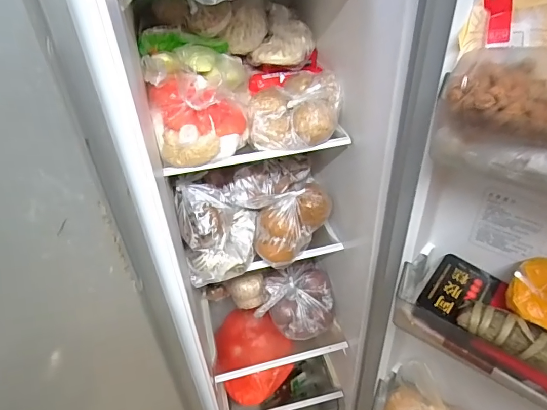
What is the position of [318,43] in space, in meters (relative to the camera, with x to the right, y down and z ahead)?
(0.091, -0.325, 0.809)

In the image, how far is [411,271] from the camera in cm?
62.2

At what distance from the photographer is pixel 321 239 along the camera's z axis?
1.042 metres

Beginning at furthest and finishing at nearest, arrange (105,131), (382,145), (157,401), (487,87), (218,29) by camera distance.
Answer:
(157,401) > (218,29) > (382,145) > (105,131) > (487,87)

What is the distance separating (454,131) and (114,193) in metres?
0.397

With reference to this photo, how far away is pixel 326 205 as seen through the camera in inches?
33.47

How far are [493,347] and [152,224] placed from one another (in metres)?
0.491

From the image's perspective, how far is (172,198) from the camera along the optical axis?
2.686 ft

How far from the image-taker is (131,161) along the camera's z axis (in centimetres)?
52.2

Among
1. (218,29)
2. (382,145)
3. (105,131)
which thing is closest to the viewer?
(105,131)

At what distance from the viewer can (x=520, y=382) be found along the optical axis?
1.653ft

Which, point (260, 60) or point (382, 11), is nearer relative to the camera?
point (382, 11)

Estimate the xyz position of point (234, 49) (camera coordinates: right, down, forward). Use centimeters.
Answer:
(-7.4, -29.6, 76.6)

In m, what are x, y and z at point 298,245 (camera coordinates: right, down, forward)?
(0.052, 0.085, 0.846)

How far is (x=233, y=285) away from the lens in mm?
1129

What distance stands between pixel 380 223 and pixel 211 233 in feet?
1.047

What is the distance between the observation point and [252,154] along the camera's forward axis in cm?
71.3

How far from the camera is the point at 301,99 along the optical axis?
0.715 m

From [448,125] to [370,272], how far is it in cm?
45.7

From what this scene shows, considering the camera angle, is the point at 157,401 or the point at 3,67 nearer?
the point at 3,67

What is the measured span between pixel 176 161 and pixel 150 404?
973mm

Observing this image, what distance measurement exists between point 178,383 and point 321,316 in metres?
0.403

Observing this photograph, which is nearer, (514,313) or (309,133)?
(514,313)
